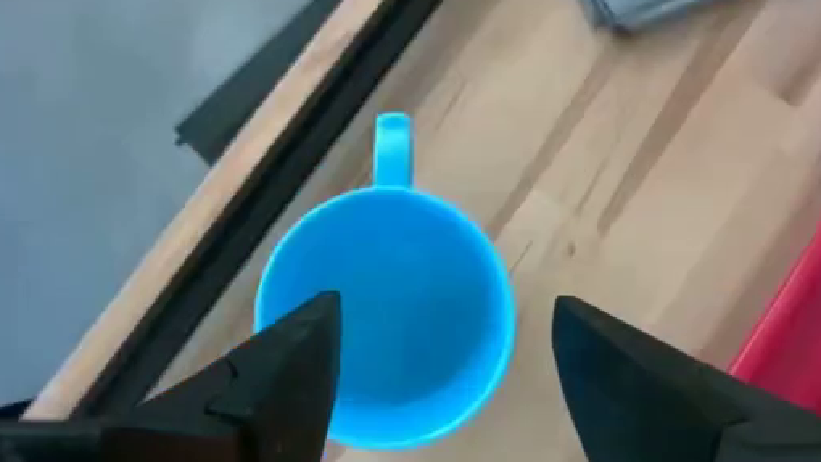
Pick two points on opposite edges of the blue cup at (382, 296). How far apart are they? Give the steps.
Actual size ≈ 8.7 cm
Opposite edges: (319, 207), (469, 418)
Apparent size = √((469 - 319)² + (418 - 207)²) = 259 px
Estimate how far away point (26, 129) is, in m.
1.195
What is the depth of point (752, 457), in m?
0.054
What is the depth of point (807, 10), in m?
0.277
